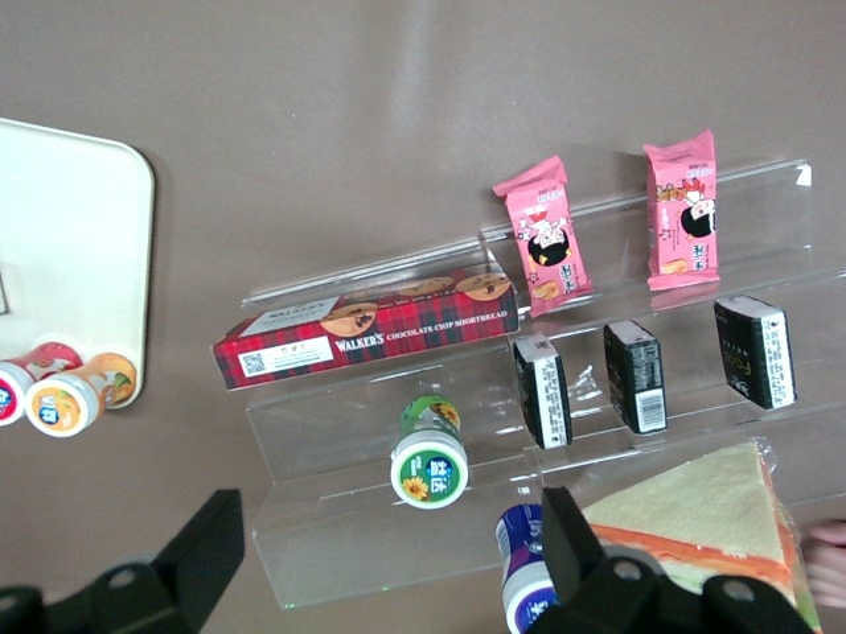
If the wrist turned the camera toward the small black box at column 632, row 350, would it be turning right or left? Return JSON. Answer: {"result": "right"}
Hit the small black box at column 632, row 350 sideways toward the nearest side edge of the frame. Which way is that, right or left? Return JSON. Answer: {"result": "right"}
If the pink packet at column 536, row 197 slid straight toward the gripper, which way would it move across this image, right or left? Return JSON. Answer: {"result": "left"}
